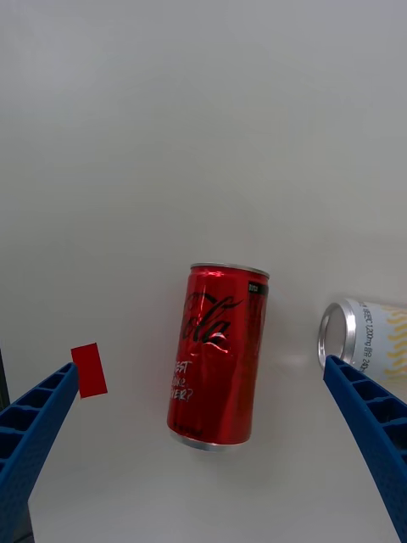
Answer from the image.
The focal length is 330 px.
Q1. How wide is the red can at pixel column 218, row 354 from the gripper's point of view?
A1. Looks like 1.9in.

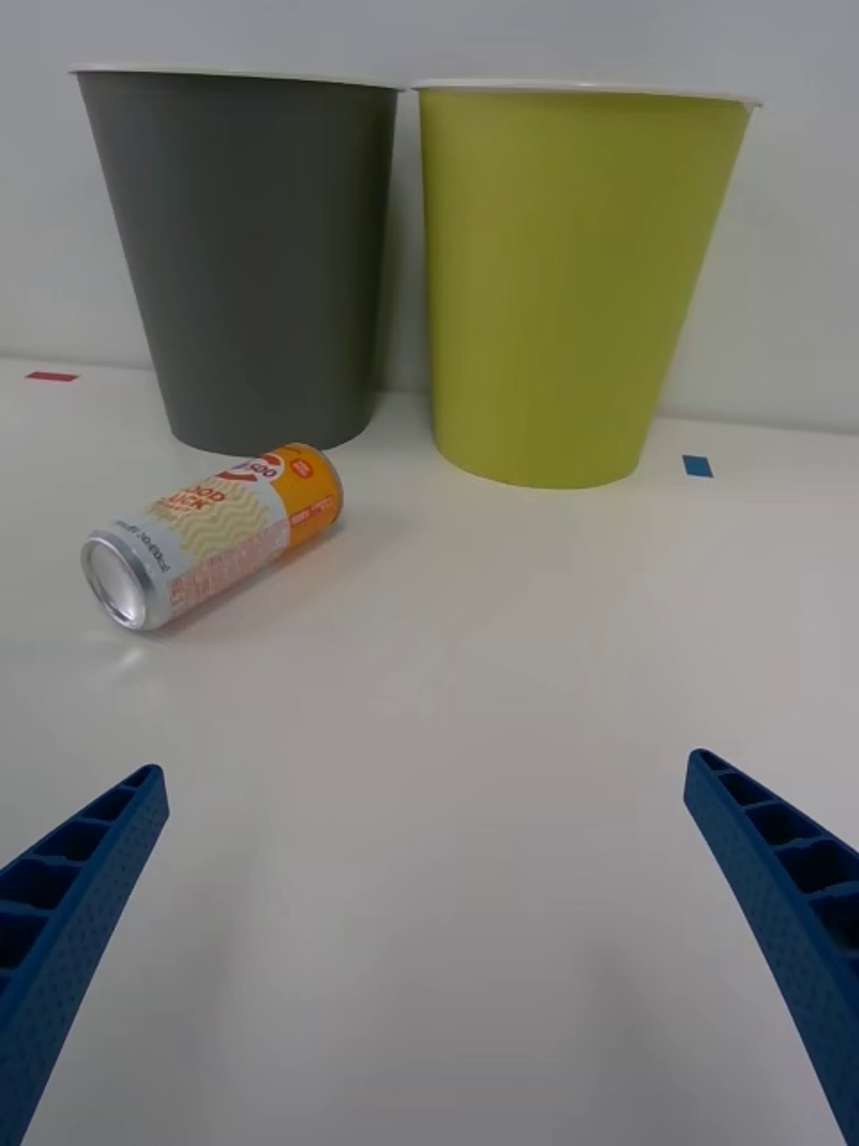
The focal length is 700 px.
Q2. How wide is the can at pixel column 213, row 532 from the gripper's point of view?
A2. Looks like 2.0in.

